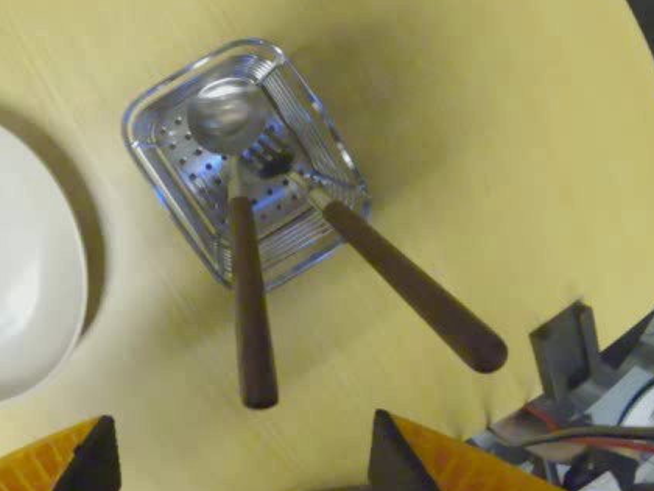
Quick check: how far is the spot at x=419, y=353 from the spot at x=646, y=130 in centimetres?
The vector from the spot at x=419, y=353 to the spot at x=646, y=130 has a length of 29.2cm.
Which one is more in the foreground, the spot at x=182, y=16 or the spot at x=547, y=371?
Comparing the spot at x=182, y=16 and the spot at x=547, y=371, the smaller distance from the camera belongs to the spot at x=182, y=16.
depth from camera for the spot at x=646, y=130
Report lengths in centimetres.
The distance from the camera to the spot at x=646, y=130 is 37.0cm.
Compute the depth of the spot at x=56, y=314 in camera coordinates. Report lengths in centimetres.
The spot at x=56, y=314 is at a depth of 28.4cm.
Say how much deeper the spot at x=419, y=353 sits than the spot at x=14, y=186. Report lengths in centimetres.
The difference in camera distance, the spot at x=419, y=353 minus the spot at x=14, y=186, is 9.0cm.
